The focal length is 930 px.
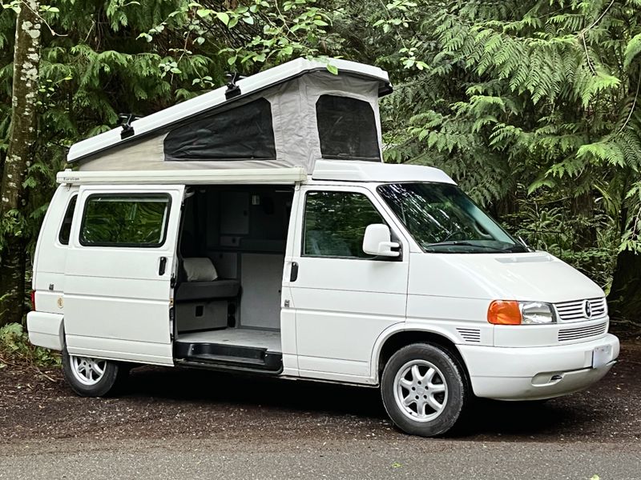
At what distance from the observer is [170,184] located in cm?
899

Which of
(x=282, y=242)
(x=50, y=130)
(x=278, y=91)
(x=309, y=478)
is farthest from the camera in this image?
(x=50, y=130)

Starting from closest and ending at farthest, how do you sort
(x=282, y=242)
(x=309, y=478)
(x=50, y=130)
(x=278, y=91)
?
1. (x=309, y=478)
2. (x=278, y=91)
3. (x=282, y=242)
4. (x=50, y=130)

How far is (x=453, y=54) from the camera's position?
1084 cm

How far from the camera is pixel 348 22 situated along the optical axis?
1346 centimetres

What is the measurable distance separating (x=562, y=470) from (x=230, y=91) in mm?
4468

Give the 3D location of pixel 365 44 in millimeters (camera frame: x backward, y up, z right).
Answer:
(-13531, 2839, 656)

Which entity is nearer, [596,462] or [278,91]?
[596,462]

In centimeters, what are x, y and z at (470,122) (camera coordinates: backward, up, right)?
(-1093, 138, 176)

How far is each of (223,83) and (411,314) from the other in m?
6.14

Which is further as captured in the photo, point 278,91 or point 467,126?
point 467,126

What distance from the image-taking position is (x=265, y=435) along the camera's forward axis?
7734 mm

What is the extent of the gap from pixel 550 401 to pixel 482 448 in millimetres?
2404

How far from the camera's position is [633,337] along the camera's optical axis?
12.3 meters

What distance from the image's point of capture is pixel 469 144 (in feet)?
35.5

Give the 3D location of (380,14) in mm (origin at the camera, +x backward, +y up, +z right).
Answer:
(-11953, 2897, 764)

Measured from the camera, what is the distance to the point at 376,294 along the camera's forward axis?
7.73 m

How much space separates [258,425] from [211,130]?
2803mm

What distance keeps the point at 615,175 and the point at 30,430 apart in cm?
659

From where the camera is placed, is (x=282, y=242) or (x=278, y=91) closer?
(x=278, y=91)

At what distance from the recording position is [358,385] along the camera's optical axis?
7.95 meters

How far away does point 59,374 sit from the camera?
1086 centimetres

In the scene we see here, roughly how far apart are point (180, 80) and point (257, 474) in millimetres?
7133
